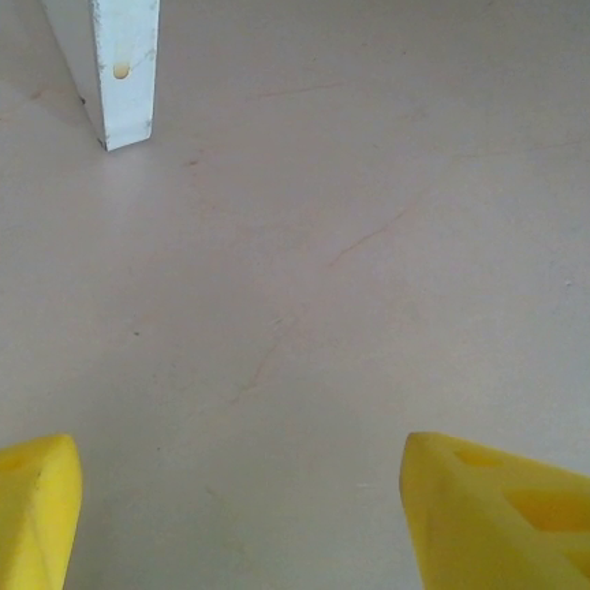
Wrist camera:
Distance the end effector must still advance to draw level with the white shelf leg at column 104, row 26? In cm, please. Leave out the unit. 2.7
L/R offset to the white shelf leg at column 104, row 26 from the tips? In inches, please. left 0.9
